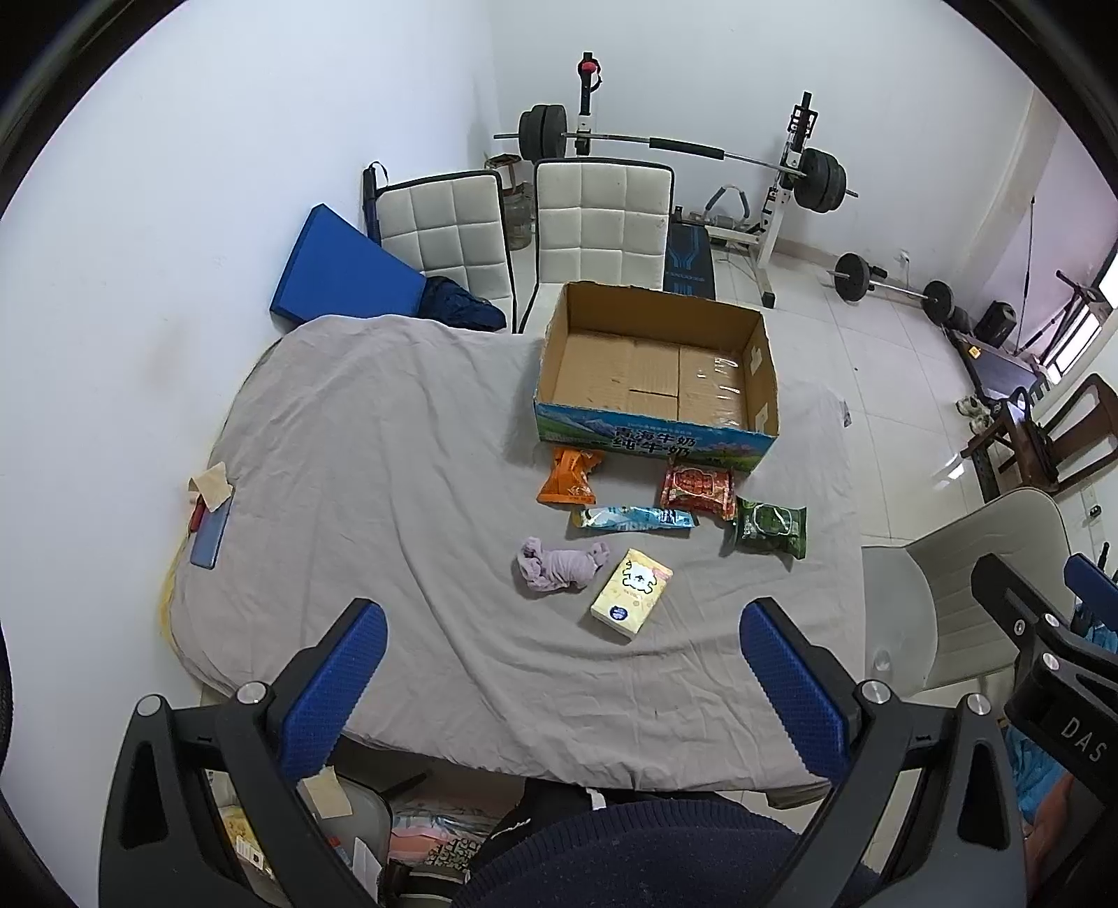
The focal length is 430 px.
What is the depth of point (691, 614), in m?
0.521
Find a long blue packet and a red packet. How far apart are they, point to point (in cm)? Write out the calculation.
Long blue packet: at (632, 519), depth ≈ 57.5 cm
Red packet: at (699, 490), depth ≈ 58.0 cm
Offset in the image plane ≈ 10.3 cm
Depth offset = 58.0 - 57.5 = 0.5 cm
Straight-line distance = sqrt(offset in the image plane^2 + depth offset^2) = sqrt(10.3^2 + 0.5^2) = 10.3 cm
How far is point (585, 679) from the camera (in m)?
0.486
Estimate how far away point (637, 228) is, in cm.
110.0
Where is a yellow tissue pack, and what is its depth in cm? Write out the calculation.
Pixel: (630, 594)
Opposite edges: (609, 579), (654, 607)
Apparent size = sqrt((654 - 609)^2 + (607 - 579)^2) = 53 px
Real size ≈ 6.4 cm
Distance from the camera = focal length * real size / apparent size = 430 * 6.4 / 53 = 51.9 cm
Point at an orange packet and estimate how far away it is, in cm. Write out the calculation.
Pixel: (570, 477)
Opposite edges: (565, 505), (575, 449)
Apparent size = sqrt((575 - 565)^2 + (505 - 449)^2) = 57 px
Real size ≈ 7.8 cm
Distance from the camera = focal length * real size / apparent size = 430 * 7.8 / 57 = 58.8 cm
